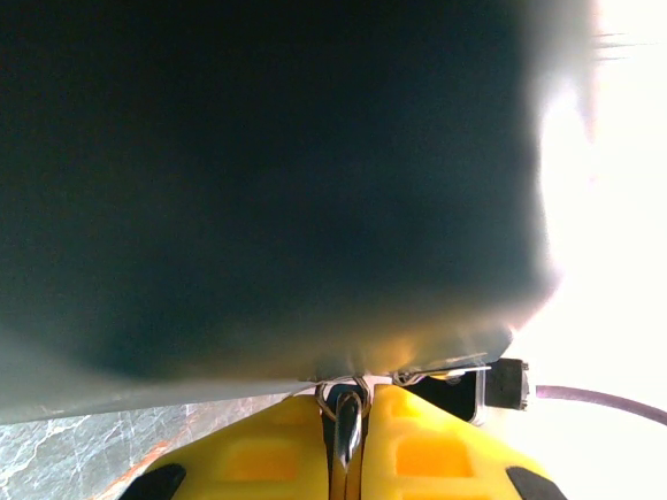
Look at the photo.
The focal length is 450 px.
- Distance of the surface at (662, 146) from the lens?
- About 64.5 centimeters from the camera.
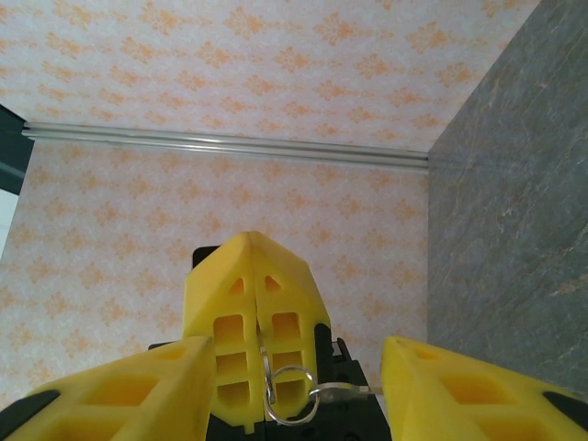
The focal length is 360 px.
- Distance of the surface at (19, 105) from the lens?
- About 78.7 centimeters from the camera.
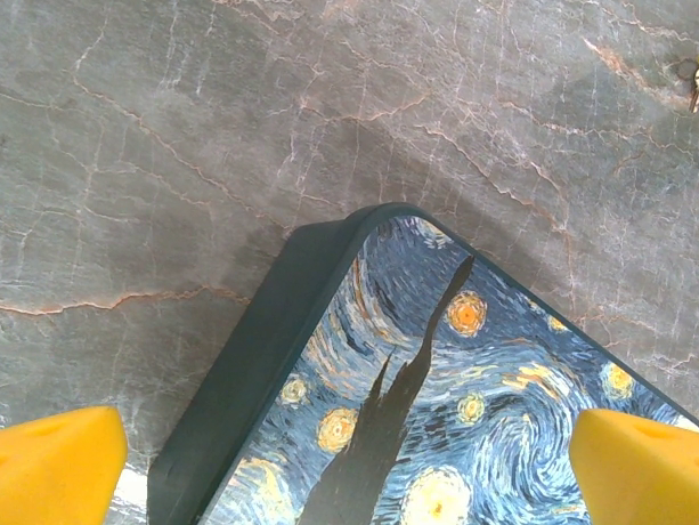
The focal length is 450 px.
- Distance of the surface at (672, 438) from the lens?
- About 7.6 centimeters from the camera.
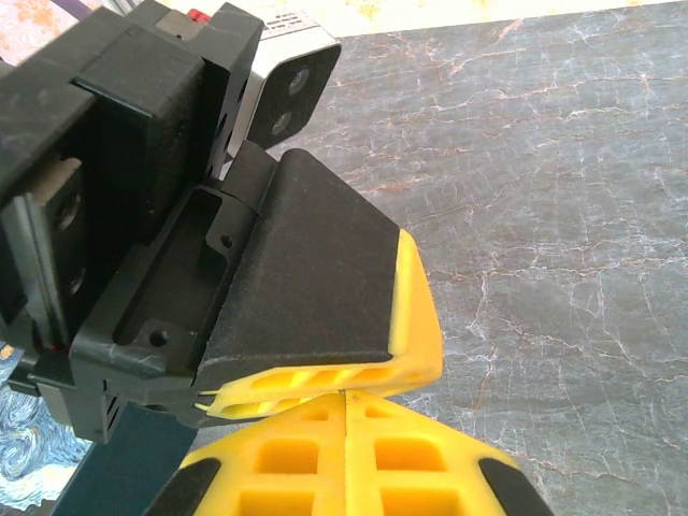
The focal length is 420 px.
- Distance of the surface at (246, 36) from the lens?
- About 8.5 centimeters from the camera.
